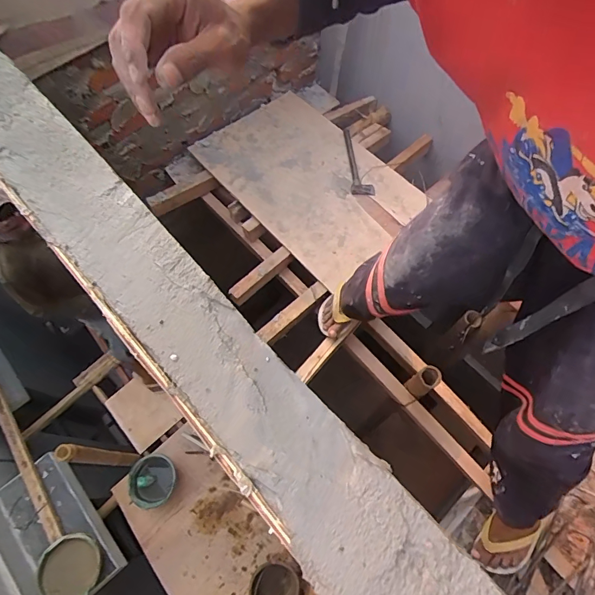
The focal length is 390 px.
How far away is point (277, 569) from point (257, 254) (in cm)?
183.2

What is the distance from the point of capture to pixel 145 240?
0.44 meters

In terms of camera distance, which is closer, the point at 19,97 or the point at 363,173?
the point at 19,97

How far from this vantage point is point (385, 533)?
0.32m

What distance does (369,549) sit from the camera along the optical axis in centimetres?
31.2

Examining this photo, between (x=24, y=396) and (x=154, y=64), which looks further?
(x=24, y=396)

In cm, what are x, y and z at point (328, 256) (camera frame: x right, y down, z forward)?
(9.0, -12.1, 116.2)

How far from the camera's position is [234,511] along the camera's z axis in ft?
7.76

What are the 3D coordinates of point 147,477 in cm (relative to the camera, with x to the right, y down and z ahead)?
(-86.3, 103.4, 227.0)

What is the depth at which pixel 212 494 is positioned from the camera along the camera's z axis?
237.3cm

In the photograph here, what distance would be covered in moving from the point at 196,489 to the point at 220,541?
318 millimetres

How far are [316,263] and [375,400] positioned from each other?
0.76m

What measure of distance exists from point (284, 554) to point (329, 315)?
184.8 cm

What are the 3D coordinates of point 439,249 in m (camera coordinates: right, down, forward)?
(0.201, -0.069, 0.558)

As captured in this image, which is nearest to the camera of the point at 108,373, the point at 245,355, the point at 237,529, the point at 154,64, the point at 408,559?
the point at 154,64

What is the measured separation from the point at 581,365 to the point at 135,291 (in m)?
0.56

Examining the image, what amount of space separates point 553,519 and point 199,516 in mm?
1999

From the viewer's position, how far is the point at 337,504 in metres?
0.33

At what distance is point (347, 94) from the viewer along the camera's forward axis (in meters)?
1.49

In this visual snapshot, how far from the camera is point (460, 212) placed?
0.53 m

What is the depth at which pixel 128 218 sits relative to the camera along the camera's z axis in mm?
445

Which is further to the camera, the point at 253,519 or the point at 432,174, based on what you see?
the point at 253,519

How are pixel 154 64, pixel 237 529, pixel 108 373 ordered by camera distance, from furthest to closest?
1. pixel 108 373
2. pixel 237 529
3. pixel 154 64
